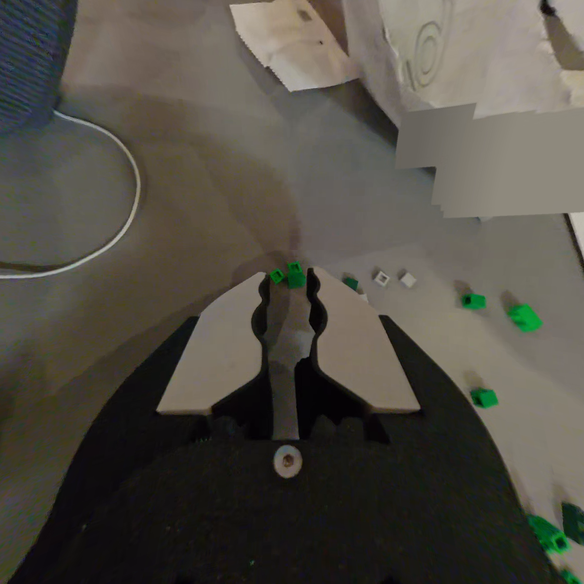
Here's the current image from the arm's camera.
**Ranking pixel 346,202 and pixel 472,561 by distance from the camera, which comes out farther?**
Pixel 346,202

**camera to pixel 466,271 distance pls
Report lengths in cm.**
17.7 cm

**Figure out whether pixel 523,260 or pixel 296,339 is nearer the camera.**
Pixel 296,339

